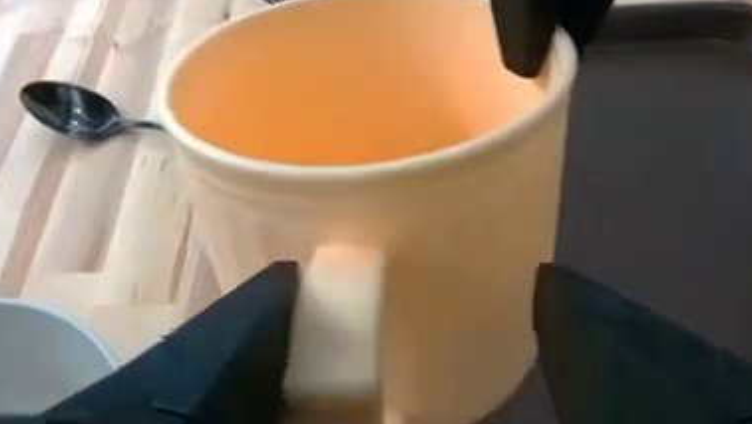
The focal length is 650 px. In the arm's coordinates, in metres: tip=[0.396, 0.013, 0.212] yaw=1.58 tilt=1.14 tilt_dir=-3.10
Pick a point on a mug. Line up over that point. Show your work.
Mug: at (384, 200)
Going straight down, the gripper lands at: (428, 328)
Error right in the image ~ -0.006 m
Error up in the image ~ 0.008 m
Image right, in the arm's axes = (cos(yaw), sin(yaw)) = (cos(1.58), sin(1.58)) = (-0.009, 1.000)
Image up, in the arm's axes = (-sin(yaw), cos(yaw)) = (-1.000, -0.009)
Move = error right * image right + error up * image up = -0.006 * (-0.009, 1.000) + 0.008 * (-1.000, -0.009) = (-0.008, -0.006) m
New position = tip + move = (0.396, 0.013) + (-0.008, -0.006) = (0.388, 0.007) m
Length of the move = sqrt((-0.008)**2 + (-0.006)**2) = 0.010 m
Lined up already (within 0.02 m)? 0.010 < 0.02, so yes
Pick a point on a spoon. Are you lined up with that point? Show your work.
Spoon: at (82, 112)
Going straight down, the gripper lands at: (428, 328)
Error right in the image ~ -0.215 m
Error up in the image ~ 0.278 m
Image right, in the arm's axes = (cos(yaw), sin(yaw)) = (cos(1.58), sin(1.58)) = (-0.009, 1.000)
Image up, in the arm's axes = (-sin(yaw), cos(yaw)) = (-1.000, -0.009)
Move = error right * image right + error up * image up = -0.215 * (-0.009, 1.000) + 0.278 * (-1.000, -0.009) = (-0.276, -0.218) m
New position = tip + move = (0.396, 0.013) + (-0.276, -0.218) = (0.120, -0.205) m
Length of the move = sqrt((-0.276)**2 + (-0.218)**2) = 0.352 m
Lined up (within 0.02 m)? 0.352 >= 0.02, so no
